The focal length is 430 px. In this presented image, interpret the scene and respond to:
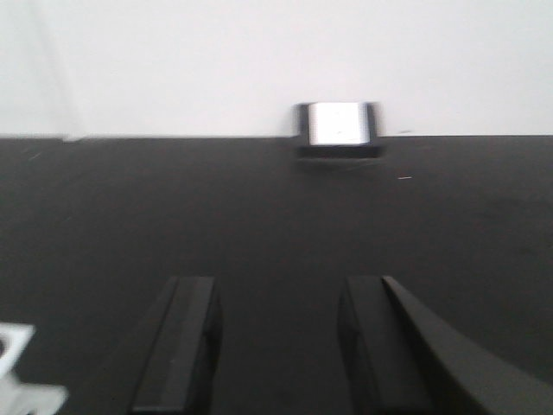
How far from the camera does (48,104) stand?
2.644 feet

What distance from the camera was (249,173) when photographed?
2.315 feet

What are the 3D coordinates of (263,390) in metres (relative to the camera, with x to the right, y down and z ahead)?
(-0.011, 0.175, 0.385)

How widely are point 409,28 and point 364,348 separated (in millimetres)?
710

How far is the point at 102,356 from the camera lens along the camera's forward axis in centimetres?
41.8

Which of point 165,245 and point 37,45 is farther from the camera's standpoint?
point 37,45

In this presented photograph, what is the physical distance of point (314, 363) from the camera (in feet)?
1.331

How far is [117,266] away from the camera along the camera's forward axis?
1.728ft

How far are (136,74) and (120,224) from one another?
0.307 m

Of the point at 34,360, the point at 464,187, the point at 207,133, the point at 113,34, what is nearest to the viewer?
the point at 34,360

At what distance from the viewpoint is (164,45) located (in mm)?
736

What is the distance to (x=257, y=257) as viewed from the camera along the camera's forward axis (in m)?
0.533

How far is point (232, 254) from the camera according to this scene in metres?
0.539

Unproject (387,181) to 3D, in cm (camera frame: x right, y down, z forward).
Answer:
(17.5, -2.0, 67.1)

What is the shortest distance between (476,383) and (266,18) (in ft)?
2.334

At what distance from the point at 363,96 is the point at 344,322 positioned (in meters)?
0.705

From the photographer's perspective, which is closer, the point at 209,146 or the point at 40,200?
the point at 40,200

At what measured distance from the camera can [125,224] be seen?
599mm

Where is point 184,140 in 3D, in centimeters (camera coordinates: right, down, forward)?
(-17.4, -10.2, 81.4)

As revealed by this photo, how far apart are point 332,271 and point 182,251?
19.1 cm

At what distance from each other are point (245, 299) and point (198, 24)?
1.558 ft

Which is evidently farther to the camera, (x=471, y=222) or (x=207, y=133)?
(x=207, y=133)

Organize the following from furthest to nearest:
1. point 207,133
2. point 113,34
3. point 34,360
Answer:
point 207,133
point 113,34
point 34,360
